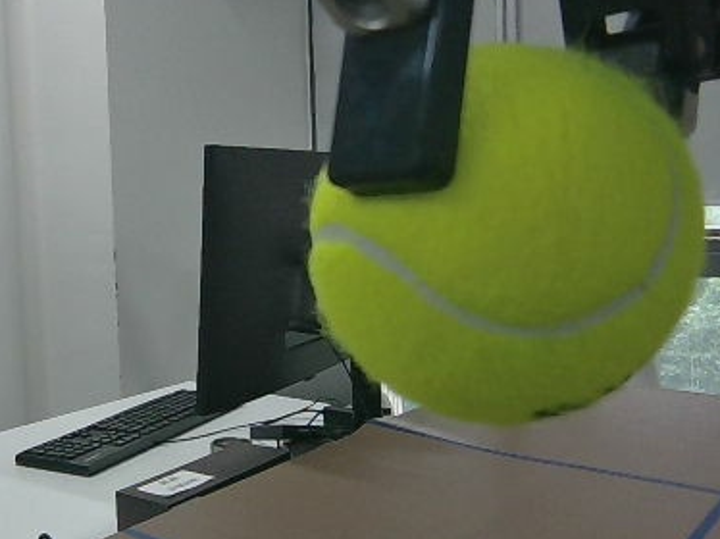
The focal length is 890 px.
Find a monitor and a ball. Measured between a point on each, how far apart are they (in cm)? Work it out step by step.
Monitor: at (266, 343), depth ≈ 115.0 cm
Ball: at (505, 295), depth ≈ 15.8 cm
Gap in the image plane ≈ 9.0 cm
Depth gap = 115.0 - 15.8 = 99.2 cm
Distance = √(gap in the image plane² + depth gap²) = √(9.0² + 99.2²) = 99.6 cm
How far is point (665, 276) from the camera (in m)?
0.165
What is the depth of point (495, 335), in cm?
16.2
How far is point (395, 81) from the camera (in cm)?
15.7
